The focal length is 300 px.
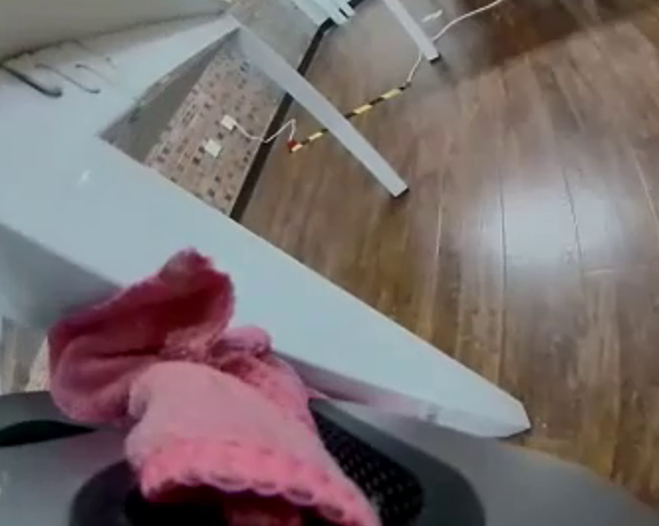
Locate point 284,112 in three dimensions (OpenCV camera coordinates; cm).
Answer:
(-33.9, -123.4, 226.2)

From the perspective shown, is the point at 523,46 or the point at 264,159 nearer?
the point at 523,46

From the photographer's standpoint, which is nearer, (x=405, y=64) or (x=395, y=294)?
(x=395, y=294)

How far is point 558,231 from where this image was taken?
591 mm

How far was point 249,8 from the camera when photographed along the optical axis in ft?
7.037

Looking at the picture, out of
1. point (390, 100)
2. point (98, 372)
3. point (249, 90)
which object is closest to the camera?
point (98, 372)

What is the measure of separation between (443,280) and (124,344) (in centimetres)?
74.9

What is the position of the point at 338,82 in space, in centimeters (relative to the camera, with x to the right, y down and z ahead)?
(8.9, -123.2, 187.3)

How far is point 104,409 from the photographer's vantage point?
0.072 metres

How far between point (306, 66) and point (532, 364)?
9.757ft

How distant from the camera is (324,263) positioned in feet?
3.567

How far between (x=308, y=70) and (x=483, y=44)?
76.83 inches

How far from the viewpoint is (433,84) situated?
44.70 inches

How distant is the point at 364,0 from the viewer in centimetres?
252.7

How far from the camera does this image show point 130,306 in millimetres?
83

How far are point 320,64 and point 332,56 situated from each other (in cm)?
14.5

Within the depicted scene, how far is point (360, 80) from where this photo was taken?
5.376 ft
